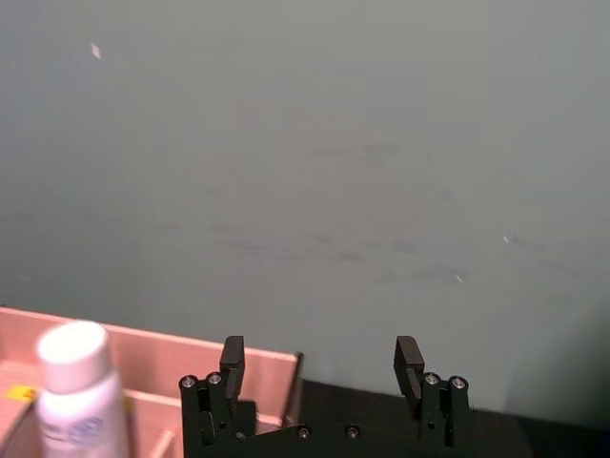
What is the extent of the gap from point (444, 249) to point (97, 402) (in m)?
0.339

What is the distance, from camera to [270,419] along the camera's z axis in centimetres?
24.9

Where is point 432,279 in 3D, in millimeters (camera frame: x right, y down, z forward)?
(144, 55, 415)

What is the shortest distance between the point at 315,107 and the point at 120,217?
264mm

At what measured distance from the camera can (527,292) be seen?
1.324 ft

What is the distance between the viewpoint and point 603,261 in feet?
1.253

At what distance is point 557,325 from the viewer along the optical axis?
41.1cm

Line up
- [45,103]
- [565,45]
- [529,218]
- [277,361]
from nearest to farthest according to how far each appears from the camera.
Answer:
1. [277,361]
2. [565,45]
3. [529,218]
4. [45,103]

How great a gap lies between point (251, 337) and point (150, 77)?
1.052ft

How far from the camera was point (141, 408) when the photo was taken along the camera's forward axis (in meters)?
0.260

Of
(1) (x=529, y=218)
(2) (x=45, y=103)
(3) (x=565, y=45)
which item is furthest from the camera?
(2) (x=45, y=103)

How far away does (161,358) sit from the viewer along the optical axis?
311mm

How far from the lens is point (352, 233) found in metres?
0.411

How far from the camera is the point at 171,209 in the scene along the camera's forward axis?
0.434m

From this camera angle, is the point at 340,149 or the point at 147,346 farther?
the point at 340,149

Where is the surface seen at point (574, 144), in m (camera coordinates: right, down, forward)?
(0.257, -0.080, 0.352)

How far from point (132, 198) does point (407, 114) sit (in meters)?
0.318

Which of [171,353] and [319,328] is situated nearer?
[171,353]

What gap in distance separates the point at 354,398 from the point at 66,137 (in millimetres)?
446

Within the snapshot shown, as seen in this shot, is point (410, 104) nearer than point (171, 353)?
No

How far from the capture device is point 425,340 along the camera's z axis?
43.9cm

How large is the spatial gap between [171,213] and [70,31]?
21.3 centimetres

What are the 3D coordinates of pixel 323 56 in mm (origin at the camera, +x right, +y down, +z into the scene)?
(20, -165, 359)
